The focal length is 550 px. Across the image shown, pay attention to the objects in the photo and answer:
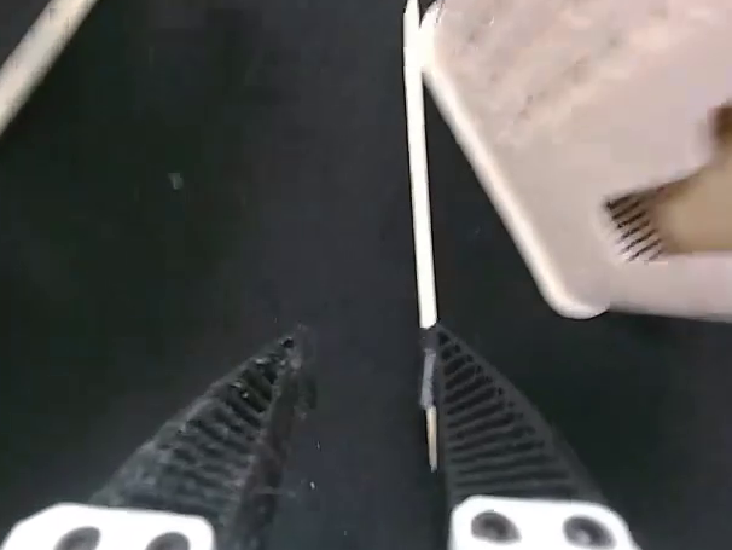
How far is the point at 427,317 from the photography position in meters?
0.221

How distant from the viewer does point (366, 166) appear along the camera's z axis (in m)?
0.220

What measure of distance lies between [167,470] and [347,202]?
5.75 inches

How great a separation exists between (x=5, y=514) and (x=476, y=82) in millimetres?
230

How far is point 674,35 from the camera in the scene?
0.116m

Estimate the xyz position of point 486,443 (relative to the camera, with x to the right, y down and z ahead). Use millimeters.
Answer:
(21, 29, 95)

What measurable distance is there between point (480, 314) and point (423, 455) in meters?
0.061

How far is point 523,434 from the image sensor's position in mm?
97

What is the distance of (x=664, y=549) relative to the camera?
0.237 m

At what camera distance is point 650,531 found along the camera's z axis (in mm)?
236

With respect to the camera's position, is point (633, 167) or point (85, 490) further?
point (85, 490)

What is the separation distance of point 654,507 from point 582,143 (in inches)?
6.56

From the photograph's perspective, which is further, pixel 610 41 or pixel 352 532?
pixel 352 532

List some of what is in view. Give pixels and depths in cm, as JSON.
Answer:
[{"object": "loose chopstick", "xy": [418, 195], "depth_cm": 22.3}]

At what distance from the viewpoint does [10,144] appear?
0.200m

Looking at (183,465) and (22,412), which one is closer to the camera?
(183,465)

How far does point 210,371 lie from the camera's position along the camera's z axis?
0.208 metres

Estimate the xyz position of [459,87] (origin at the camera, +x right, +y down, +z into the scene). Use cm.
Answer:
(3.5, -7.1, 20.9)
